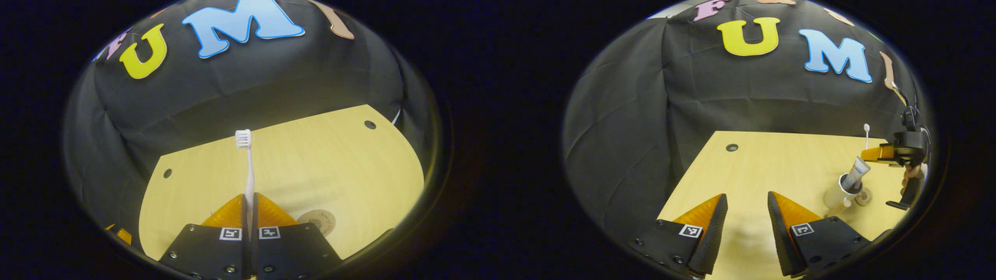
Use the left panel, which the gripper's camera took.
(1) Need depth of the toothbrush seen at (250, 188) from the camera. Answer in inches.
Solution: The depth is 5.5 in.
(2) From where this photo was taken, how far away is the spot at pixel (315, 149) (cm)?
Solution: It's about 35.9 cm away.
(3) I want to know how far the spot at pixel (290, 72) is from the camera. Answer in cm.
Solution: Roughly 33.0 cm.
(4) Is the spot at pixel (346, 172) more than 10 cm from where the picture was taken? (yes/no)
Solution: yes
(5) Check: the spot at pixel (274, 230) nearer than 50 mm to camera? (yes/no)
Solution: no
